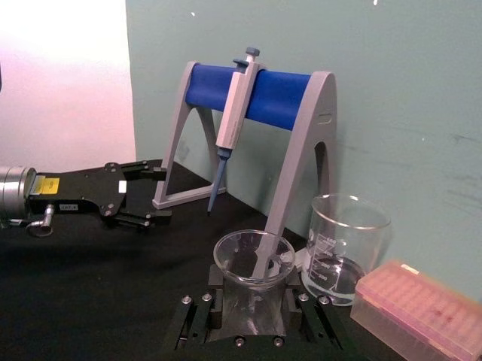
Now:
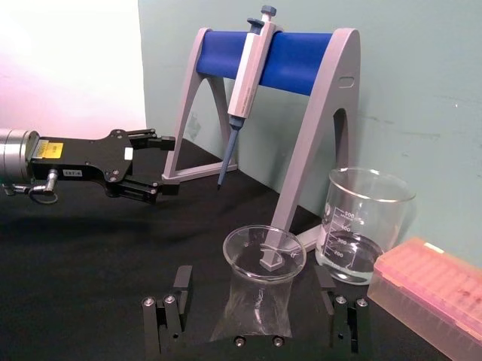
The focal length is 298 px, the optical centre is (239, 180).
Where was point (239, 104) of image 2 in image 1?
[226, 136]
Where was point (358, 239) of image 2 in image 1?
[341, 261]
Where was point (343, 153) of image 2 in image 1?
[325, 181]
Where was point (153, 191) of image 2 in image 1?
[146, 223]
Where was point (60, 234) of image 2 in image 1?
[54, 263]
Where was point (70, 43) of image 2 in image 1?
[60, 70]
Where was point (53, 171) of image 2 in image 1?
[49, 207]
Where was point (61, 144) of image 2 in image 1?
[57, 179]
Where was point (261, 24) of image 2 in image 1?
[246, 64]
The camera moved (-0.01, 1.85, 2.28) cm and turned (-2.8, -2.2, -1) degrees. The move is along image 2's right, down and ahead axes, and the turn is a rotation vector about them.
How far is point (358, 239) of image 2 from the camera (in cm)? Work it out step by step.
Same point in image 1: (341, 261)
Lens distortion: small
Without the rotation = (341, 261) rotated by (2.8, 2.2, 1) degrees = (351, 248)
Disparity in y = 248 - 239 = 9 px, too small to triangulate
Estimated depth ≈ 33.0 cm
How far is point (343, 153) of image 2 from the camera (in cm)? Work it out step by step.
Same point in image 1: (325, 181)
Lens distortion: small
Without the rotation = (325, 181) rotated by (2.8, 2.2, 1) degrees = (338, 168)
Disparity in y = 168 - 153 = 15 px
Pixels from centre = 168 - 180 = -12 px
Depth = (focal length * move down - pixels from centre * move ahead) / disparity = (298 * 1.85 - (-12) * 2.28) / 15 = (551.3 - (-27.36)) / 15 = 578.66 / 15 = 38.6 cm
